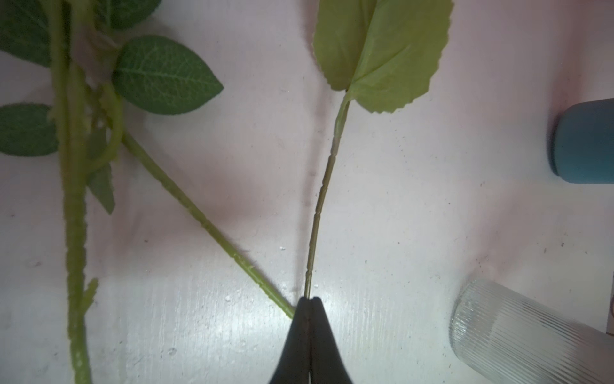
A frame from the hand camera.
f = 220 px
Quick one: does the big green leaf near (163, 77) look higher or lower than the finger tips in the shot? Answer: In the shot, the big green leaf near (163, 77) appears higher than the finger tips.
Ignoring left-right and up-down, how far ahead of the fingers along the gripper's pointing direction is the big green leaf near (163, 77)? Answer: About 4.5 cm along the axis.
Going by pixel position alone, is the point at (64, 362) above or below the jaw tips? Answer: In the image, the point at (64, 362) is below the jaw tips.
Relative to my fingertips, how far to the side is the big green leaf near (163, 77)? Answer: 6.3 cm left, approximately.
